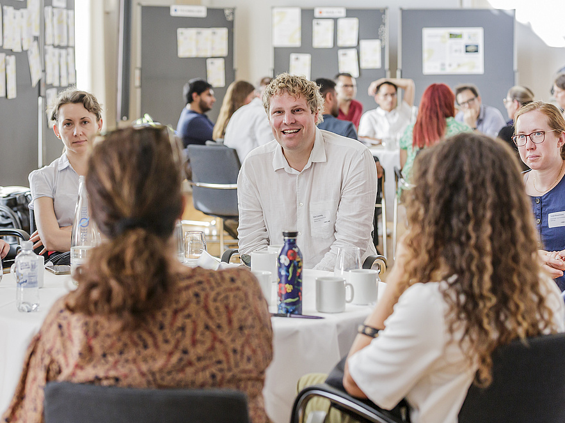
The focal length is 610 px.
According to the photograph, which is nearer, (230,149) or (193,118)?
(230,149)

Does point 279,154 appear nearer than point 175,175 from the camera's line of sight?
No

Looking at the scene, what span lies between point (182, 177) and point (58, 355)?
0.39m

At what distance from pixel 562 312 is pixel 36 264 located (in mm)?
1286

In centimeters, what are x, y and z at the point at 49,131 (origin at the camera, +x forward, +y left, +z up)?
(594, 229, 78)

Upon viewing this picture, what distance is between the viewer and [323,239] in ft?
8.45

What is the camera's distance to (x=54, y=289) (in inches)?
71.0

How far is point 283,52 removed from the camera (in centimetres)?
794

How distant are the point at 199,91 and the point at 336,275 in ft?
14.4

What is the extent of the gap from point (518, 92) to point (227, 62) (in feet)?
12.7

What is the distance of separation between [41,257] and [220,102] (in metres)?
6.34

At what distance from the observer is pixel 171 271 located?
3.45 ft

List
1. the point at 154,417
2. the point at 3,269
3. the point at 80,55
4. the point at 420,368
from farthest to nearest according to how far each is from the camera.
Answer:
the point at 80,55
the point at 3,269
the point at 420,368
the point at 154,417

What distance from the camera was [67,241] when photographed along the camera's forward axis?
246cm

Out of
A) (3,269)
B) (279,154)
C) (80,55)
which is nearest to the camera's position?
(3,269)

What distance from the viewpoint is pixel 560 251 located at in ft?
7.40

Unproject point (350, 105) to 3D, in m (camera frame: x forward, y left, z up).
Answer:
(6.91, -0.78, 1.21)

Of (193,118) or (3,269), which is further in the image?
(193,118)

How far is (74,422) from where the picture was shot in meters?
1.00

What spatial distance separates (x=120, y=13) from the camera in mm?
7416

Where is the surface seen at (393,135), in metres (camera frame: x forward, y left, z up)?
(6.65, -1.21, 0.83)

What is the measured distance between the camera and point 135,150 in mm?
1032

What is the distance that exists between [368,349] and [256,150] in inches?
63.8
